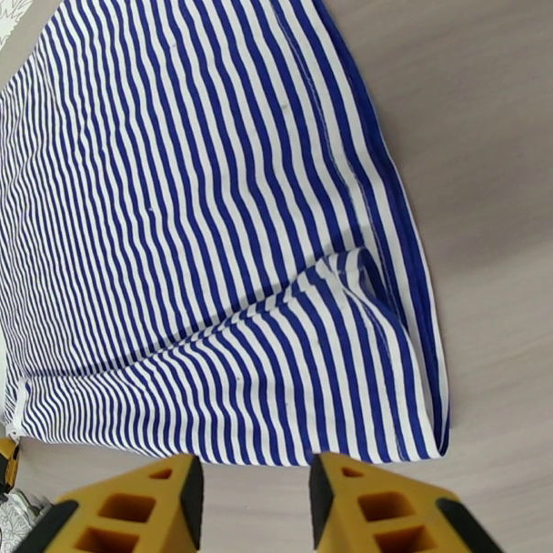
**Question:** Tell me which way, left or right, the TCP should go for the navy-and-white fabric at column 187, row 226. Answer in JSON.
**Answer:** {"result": "left"}

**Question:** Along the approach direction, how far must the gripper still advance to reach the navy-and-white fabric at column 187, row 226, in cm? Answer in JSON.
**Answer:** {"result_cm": 11.7}

